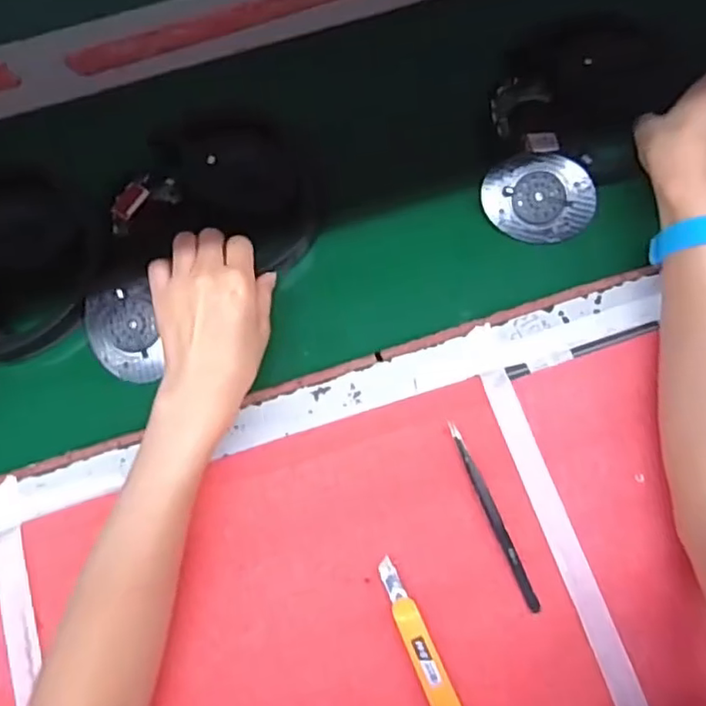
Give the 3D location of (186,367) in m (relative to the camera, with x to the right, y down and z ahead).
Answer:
(-0.106, 0.009, 0.390)

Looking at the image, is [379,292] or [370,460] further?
[379,292]

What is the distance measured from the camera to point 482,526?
0.423 metres

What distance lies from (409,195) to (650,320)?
21.1cm

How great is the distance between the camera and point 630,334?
0.461 metres

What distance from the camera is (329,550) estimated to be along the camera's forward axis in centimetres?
42.2

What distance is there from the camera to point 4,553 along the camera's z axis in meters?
0.425

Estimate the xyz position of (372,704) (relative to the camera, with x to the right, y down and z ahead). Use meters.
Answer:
(0.012, 0.225, 0.394)

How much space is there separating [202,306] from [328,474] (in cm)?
14.7

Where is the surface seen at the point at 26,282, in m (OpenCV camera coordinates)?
(-0.249, -0.054, 0.468)

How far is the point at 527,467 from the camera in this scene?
0.432 meters

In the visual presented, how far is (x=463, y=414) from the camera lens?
17.57 inches

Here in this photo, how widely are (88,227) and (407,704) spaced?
1.346ft

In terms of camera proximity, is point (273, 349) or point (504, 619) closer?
point (504, 619)

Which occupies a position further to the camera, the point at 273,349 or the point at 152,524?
the point at 273,349

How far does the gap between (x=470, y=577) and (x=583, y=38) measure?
0.434 metres

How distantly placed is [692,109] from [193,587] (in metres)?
0.495

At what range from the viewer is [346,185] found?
19.80 inches

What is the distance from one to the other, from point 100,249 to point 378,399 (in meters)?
0.246

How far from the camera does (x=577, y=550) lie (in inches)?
16.34

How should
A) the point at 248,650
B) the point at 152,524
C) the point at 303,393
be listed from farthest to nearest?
the point at 303,393
the point at 248,650
the point at 152,524

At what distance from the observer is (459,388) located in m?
0.453

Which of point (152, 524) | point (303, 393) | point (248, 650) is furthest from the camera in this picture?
point (303, 393)
